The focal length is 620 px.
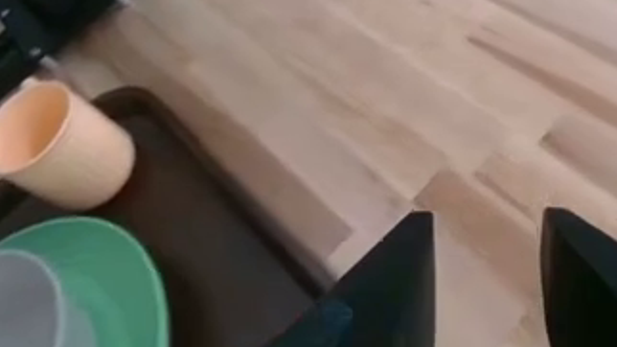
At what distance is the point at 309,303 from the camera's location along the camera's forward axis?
18.18 inches

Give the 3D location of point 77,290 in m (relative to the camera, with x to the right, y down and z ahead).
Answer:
(-0.180, 0.092, 0.550)

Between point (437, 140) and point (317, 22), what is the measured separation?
195 mm

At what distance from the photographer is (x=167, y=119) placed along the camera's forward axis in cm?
60.5

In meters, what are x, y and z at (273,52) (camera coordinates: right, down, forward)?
(-0.031, -0.116, 0.606)

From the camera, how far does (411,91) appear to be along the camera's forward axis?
0.512m

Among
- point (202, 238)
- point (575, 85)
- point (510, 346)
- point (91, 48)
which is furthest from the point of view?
point (91, 48)

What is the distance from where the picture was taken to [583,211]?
0.399 m

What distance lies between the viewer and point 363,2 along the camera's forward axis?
58.7 cm

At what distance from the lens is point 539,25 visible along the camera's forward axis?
1.581 feet

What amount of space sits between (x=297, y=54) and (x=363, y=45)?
0.067 meters

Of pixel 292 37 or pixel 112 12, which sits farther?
pixel 112 12

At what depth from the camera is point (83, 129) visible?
0.547m

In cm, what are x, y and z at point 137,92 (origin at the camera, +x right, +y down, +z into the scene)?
(-15.9, -7.8, 63.3)

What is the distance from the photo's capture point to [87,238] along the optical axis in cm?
54.6

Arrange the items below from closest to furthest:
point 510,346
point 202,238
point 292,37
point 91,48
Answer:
point 510,346
point 202,238
point 292,37
point 91,48

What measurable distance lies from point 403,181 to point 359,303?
41.0cm

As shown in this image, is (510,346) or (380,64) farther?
(380,64)

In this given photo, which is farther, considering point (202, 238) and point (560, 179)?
point (202, 238)

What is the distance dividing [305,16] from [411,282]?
56.1 cm

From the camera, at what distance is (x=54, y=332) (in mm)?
524

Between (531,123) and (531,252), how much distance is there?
0.101 m

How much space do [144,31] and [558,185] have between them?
48.6 centimetres
